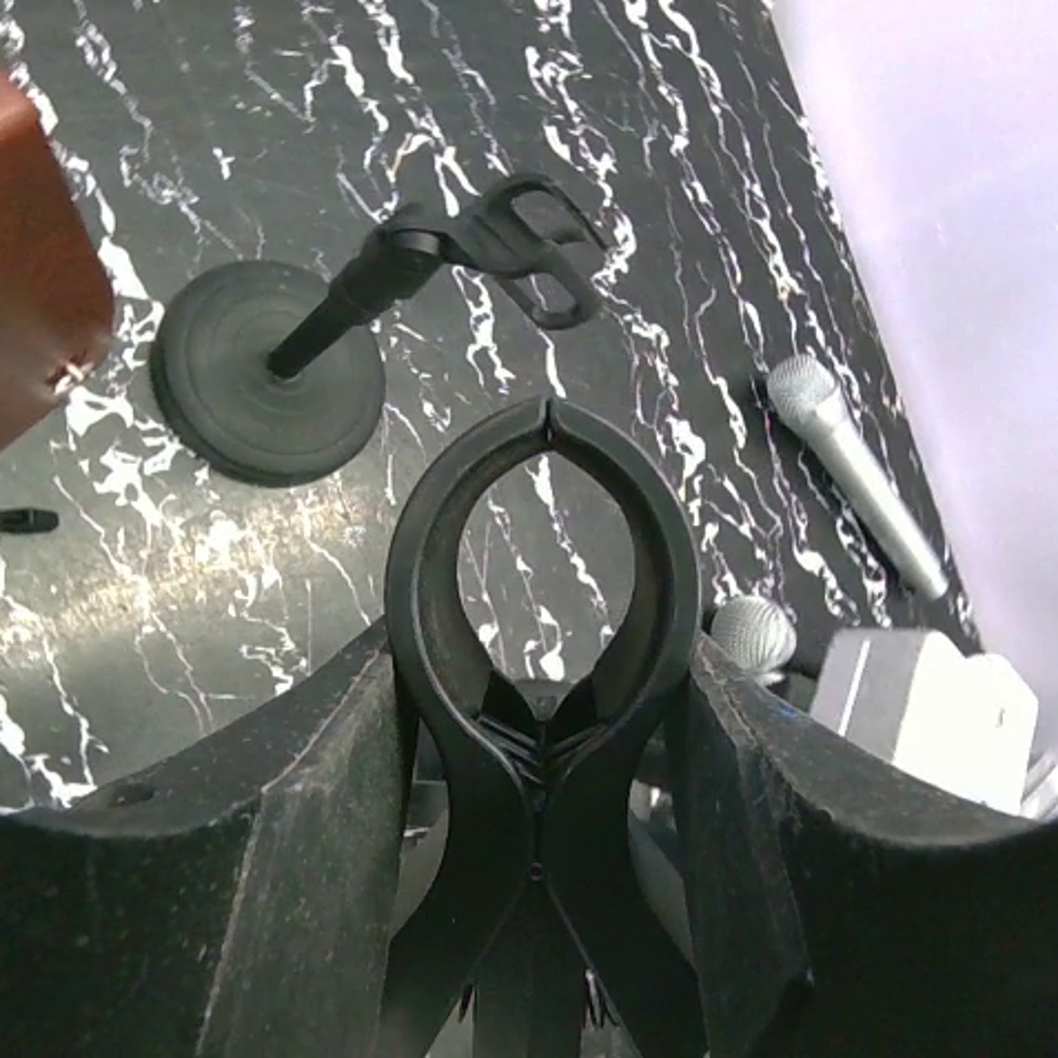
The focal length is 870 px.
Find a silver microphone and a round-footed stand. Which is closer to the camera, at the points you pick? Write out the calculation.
Silver microphone: at (806, 398), depth: about 61.7 cm
Round-footed stand: at (269, 431), depth: about 42.2 cm
Comparison: 42.2 < 61.7
Closer: round-footed stand
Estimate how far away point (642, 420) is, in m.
0.581
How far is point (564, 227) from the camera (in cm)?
30.3
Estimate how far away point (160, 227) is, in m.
0.425
